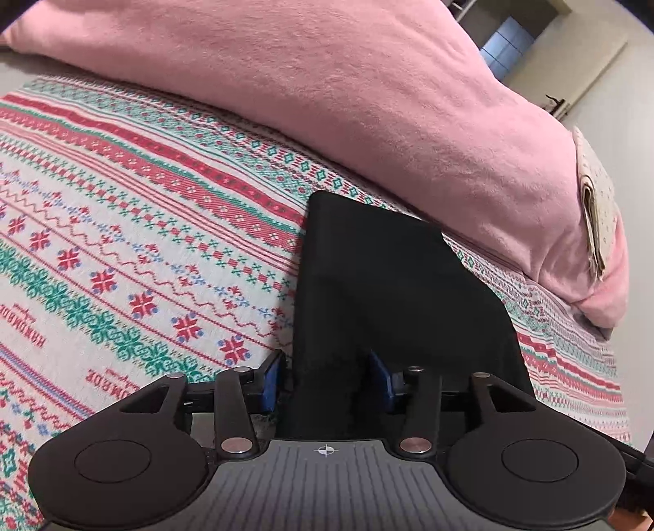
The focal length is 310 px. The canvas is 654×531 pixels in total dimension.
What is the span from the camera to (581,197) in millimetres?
331

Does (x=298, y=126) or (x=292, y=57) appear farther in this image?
(x=298, y=126)

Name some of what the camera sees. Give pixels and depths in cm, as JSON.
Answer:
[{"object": "folded black pants", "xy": [393, 294], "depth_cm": 19.7}, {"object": "patterned bedspread", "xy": [123, 229], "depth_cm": 15.6}]

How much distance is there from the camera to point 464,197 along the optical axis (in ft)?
1.013

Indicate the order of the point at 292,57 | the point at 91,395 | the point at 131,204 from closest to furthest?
1. the point at 91,395
2. the point at 131,204
3. the point at 292,57

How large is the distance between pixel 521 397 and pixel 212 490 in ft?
0.287

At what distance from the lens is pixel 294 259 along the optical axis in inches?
8.29

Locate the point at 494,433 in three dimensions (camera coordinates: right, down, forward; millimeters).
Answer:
(41, 36, 60)

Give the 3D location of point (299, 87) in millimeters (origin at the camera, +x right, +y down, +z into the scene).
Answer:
(-25, -182, 240)

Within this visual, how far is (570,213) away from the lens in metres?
0.333

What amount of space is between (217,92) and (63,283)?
22.5 centimetres

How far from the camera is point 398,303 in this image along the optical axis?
19.6 centimetres

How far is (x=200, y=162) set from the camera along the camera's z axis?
0.216 meters

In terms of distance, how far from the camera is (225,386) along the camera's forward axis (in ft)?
0.290

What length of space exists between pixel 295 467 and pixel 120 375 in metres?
0.109

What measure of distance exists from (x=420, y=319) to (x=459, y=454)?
0.149 m

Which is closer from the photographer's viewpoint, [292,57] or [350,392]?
[350,392]

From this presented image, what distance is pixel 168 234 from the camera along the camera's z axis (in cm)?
17.1
